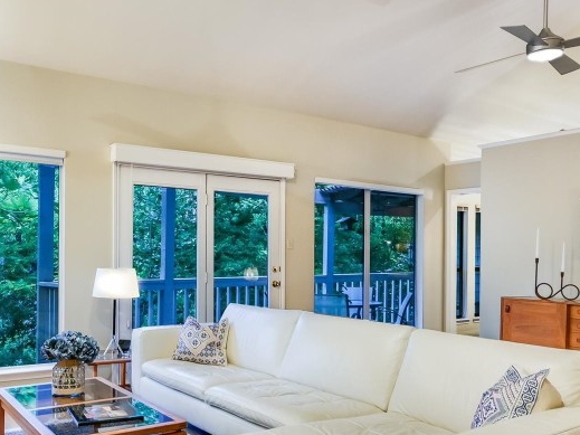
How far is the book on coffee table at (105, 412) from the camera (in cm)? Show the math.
Opposite edges: (72, 416), (139, 409)
True span ≈ 33.5 cm
Apparent span = √((139 − 72)² + (416 − 409)²) = 67 px
Focal length ≈ 580 px
Depth = focal length × true span / apparent span = 580 × 33.5 / 67 = 290.0 cm
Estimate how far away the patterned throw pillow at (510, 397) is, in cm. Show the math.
Opposite edges: (471, 427), (548, 370)
True span ≈ 36.3 cm
Apparent span = √((548 − 471)² + (427 − 370)²) = 96 px
Depth = focal length × true span / apparent span = 580 × 36.3 / 96 = 219.3 cm
